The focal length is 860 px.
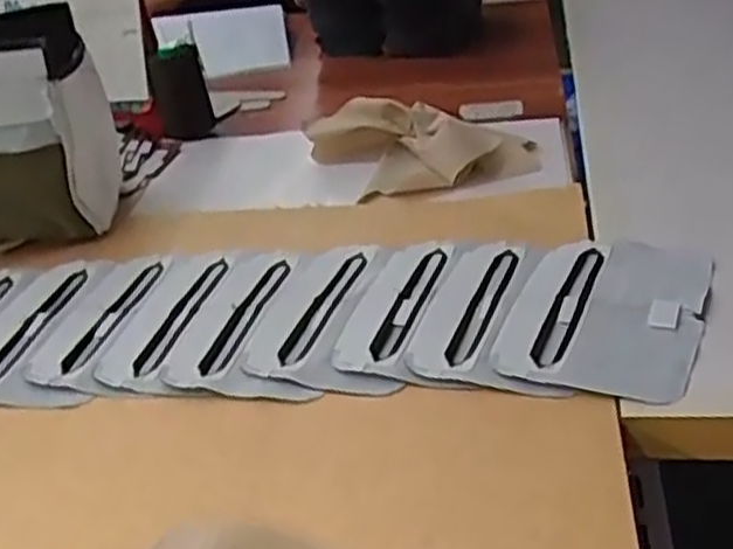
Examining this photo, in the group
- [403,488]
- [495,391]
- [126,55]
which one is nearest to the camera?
[403,488]

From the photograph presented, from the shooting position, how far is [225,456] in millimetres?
552

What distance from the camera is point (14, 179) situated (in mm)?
779

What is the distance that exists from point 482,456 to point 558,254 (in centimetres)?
23.5

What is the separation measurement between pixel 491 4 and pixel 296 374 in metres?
0.981

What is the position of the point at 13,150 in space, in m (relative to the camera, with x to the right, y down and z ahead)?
(-0.310, -0.109, 0.761)

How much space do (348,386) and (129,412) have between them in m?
0.154

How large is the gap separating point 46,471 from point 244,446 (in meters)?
0.130

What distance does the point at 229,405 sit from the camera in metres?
0.589

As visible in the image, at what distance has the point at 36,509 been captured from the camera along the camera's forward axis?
1.755ft

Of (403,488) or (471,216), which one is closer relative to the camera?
(403,488)

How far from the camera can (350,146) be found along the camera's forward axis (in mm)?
924

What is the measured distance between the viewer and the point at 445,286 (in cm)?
68.4

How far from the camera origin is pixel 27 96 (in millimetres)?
741

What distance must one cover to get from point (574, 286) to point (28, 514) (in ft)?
1.331

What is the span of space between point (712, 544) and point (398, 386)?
1.580 ft

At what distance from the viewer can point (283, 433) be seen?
0.564 m

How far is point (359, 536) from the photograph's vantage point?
0.480 metres

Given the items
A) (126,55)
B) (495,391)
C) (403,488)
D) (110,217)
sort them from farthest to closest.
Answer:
1. (126,55)
2. (110,217)
3. (495,391)
4. (403,488)

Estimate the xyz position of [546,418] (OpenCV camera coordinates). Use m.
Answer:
(0.114, 0.092, 0.541)

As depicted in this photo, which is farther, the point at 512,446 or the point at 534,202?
the point at 534,202

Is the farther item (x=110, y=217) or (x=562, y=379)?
(x=110, y=217)

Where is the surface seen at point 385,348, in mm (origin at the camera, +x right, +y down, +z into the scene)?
(13, 53, 614)
